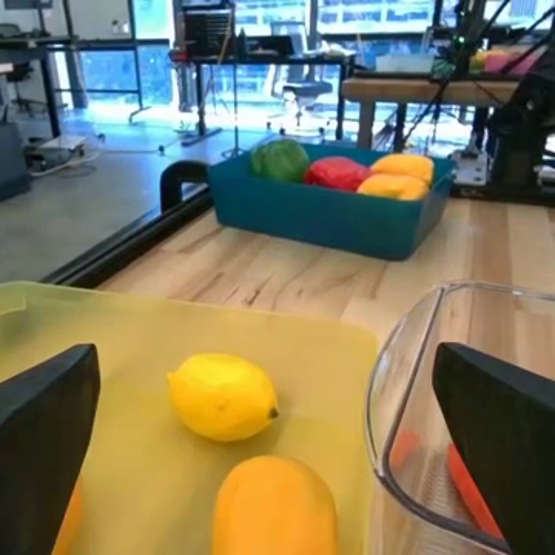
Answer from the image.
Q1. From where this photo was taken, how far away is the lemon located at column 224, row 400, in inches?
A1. 10.7in

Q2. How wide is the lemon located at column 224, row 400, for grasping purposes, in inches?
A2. 2.3in

